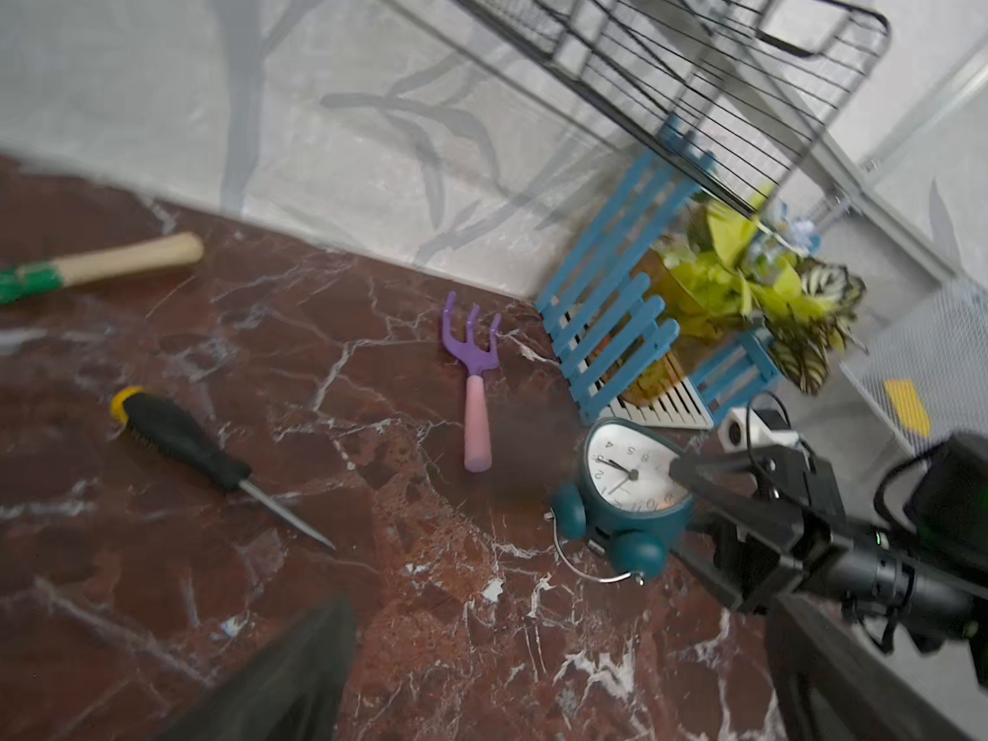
In which direction and by how much should the end effector translate sideways to align with the screwdriver?
10 in to the left
What lateral correction lines the TCP up with the pink handle?
3 in to the left
If the hand keeps moving straight where it points, how far until the fingertips are level with the alarm?
6 in
gripper to the alarm: go left or go right?
right
